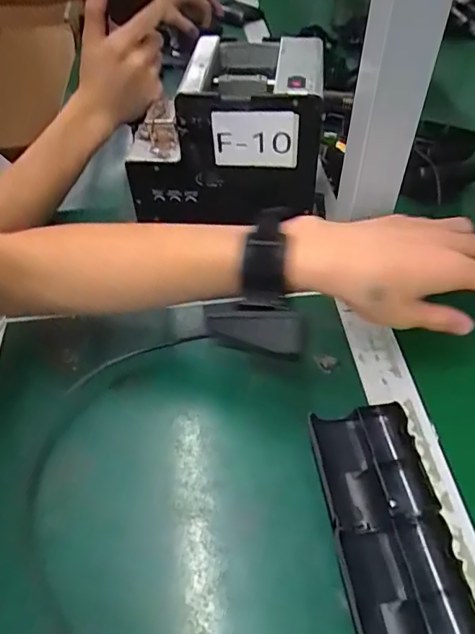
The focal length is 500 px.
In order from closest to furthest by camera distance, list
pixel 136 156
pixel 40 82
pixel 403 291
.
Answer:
pixel 403 291, pixel 136 156, pixel 40 82

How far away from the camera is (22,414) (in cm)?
37.9

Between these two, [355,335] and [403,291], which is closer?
[403,291]

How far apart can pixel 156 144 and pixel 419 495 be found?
1.264 ft

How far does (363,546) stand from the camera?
12.08 inches

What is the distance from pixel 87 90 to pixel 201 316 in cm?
31.1

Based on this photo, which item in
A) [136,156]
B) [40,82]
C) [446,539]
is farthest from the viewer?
[40,82]

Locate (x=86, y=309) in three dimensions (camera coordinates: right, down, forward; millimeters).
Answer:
(-117, -6, 385)

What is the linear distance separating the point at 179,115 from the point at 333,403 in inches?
10.80

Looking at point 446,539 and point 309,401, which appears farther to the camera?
point 309,401

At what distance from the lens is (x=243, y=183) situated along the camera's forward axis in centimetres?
47.8

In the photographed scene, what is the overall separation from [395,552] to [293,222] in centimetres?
22.1

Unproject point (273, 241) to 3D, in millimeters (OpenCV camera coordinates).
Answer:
(24, -50, 331)

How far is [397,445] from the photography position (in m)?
0.344

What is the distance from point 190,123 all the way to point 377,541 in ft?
1.160

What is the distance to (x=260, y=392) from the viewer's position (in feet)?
1.267

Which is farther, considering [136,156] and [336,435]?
[136,156]

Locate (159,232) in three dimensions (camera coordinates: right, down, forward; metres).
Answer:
(-0.057, -0.062, 0.366)

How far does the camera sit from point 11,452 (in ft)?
1.198

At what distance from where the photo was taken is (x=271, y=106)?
16.26 inches

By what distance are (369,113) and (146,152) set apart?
0.220 m

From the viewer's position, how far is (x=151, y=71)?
52.3 centimetres

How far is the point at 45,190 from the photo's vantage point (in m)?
0.493
